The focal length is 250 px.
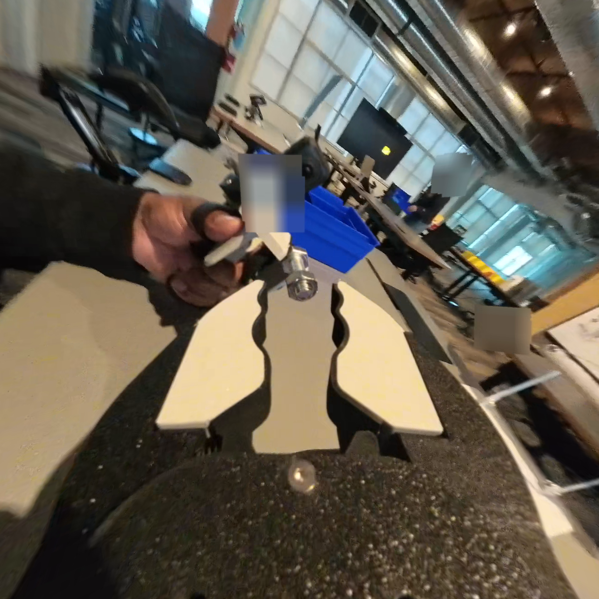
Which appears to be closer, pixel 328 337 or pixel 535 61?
pixel 328 337

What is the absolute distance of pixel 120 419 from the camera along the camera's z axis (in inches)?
2.43

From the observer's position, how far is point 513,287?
11.564 ft

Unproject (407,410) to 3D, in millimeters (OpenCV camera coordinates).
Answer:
(28, 29, 64)

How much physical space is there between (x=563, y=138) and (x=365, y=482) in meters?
6.735

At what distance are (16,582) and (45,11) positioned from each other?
12.821 feet

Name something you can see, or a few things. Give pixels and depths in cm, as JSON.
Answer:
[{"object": "silver nut", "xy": [303, 285], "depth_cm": 13.6}, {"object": "bolt", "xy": [295, 259], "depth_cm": 14.9}]

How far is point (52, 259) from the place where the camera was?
225mm

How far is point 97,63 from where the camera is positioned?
124.36 inches

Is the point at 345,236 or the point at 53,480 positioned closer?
the point at 53,480

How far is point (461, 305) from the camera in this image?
16.272 ft

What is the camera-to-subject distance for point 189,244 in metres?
0.221

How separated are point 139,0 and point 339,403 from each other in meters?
5.434

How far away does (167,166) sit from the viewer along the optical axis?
473mm

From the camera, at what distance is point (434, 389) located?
2.74 inches

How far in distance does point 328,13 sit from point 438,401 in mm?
7206

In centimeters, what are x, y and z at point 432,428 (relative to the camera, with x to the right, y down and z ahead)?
(3.2, 3.1, 6.1)
